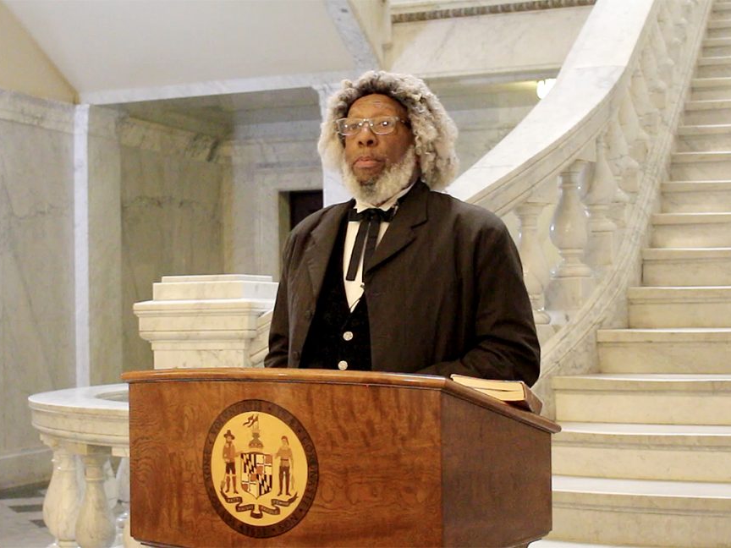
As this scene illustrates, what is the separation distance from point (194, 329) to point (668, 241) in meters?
2.86

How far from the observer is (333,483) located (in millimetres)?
1710

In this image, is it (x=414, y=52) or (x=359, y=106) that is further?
(x=414, y=52)

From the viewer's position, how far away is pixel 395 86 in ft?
7.71

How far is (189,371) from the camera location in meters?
1.86

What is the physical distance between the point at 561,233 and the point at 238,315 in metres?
1.67

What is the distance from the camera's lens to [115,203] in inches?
409

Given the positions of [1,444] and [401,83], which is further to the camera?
[1,444]

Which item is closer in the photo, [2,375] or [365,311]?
[365,311]

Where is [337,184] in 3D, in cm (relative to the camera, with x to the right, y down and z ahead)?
(-21, -68, 901)

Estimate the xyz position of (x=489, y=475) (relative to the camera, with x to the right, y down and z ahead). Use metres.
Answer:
(0.19, 0.31, 1.85)

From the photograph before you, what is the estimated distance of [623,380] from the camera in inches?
174

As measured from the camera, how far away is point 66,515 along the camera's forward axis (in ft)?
13.1

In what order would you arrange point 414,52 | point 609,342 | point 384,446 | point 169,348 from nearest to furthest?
point 384,446 → point 169,348 → point 609,342 → point 414,52

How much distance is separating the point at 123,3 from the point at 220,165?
3.62 m

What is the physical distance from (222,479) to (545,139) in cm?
299

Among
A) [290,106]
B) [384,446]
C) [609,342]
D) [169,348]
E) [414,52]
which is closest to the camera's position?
[384,446]

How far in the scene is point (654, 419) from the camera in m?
4.34

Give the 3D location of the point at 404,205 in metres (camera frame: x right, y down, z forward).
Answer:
(0.08, -0.14, 2.35)

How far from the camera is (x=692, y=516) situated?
366 cm

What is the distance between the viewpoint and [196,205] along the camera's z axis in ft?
39.3

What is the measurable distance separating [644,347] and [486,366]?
2.77 m

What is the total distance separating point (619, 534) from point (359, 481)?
228 centimetres
